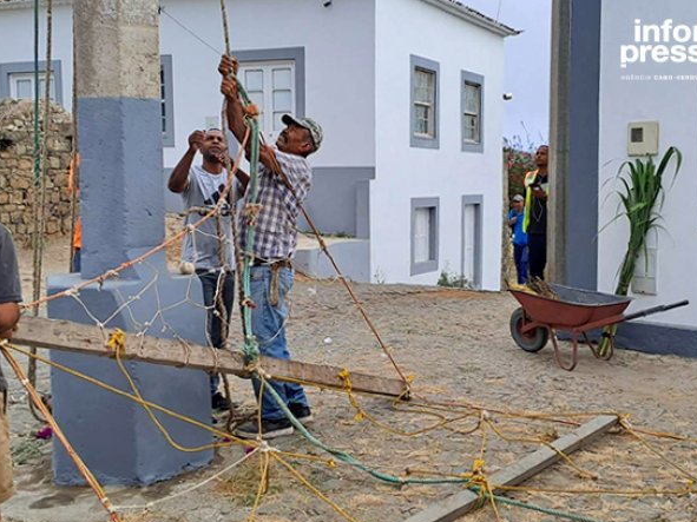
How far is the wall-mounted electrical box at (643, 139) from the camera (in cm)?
809.4
